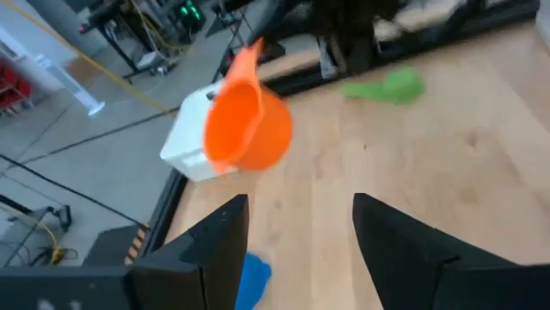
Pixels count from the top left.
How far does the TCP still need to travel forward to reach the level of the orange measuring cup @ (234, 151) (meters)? 0.140
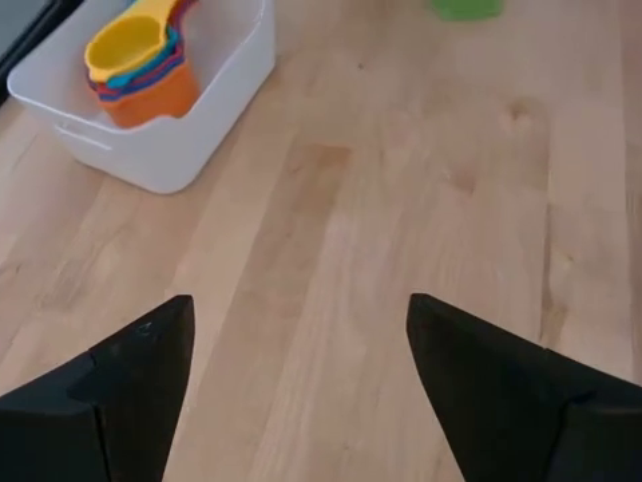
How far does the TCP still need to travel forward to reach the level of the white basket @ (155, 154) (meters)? 0.211
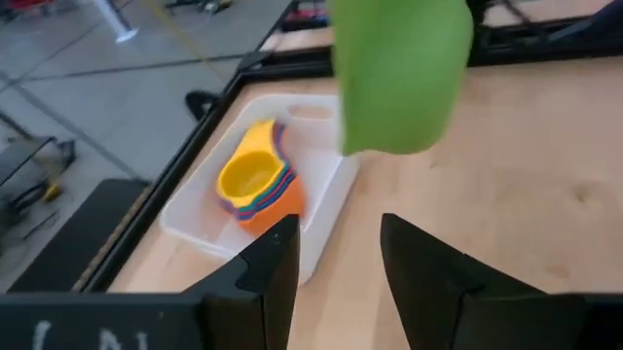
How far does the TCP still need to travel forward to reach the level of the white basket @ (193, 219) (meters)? 0.185
